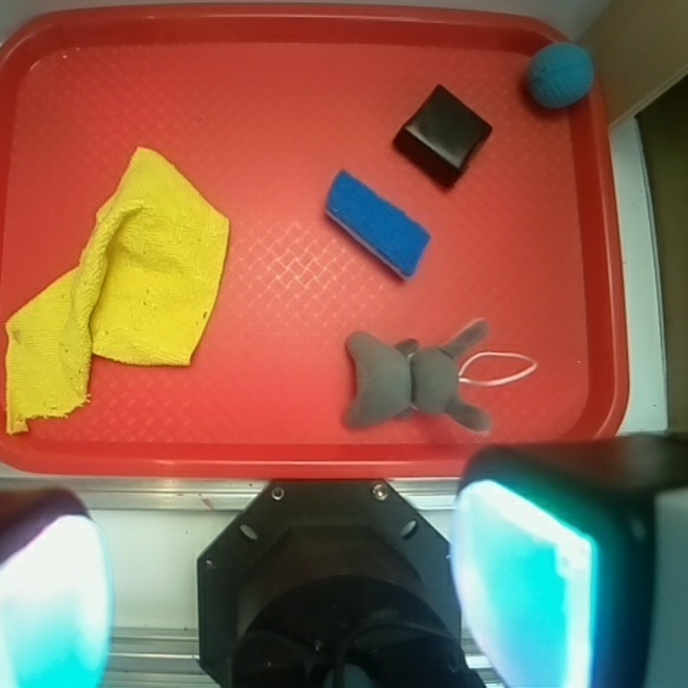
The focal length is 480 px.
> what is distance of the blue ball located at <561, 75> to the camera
27.9 centimeters
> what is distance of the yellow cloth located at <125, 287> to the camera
29.1 centimeters
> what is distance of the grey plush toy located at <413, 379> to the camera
26.5 centimeters
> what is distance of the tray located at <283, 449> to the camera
28.7 centimeters
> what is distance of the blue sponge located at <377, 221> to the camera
28.2 centimeters
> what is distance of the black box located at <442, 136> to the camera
28.6 centimeters
